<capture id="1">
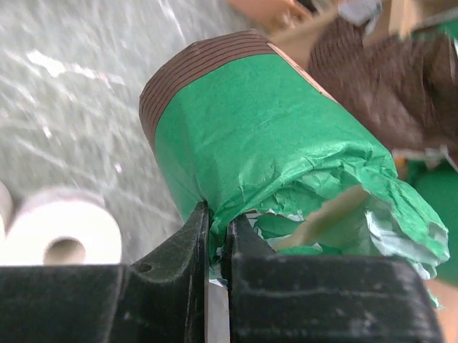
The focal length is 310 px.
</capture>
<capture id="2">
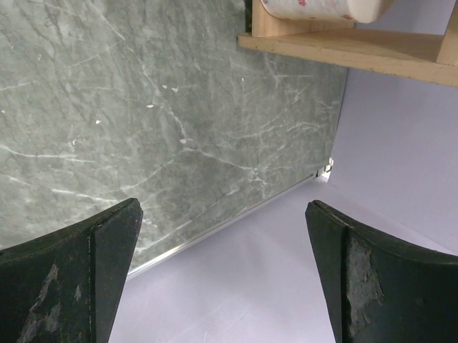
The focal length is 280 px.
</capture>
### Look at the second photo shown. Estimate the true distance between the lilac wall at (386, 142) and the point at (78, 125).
Looks like 0.579 m.

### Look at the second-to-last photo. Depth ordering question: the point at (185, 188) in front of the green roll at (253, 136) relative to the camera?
nope

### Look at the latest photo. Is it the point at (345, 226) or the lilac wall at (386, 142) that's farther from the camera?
It's the lilac wall at (386, 142).

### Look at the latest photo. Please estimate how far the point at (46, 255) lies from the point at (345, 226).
About 0.094 m.

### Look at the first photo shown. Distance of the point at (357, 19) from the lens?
The depth is 0.288 m.

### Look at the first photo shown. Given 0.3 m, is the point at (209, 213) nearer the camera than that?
yep

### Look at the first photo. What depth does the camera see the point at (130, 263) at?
The depth is 0.034 m.

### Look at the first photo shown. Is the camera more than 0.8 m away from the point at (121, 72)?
nope

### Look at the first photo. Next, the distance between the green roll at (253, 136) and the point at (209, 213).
approx 0.036 m

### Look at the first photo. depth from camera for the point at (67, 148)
Maybe 0.390 m.

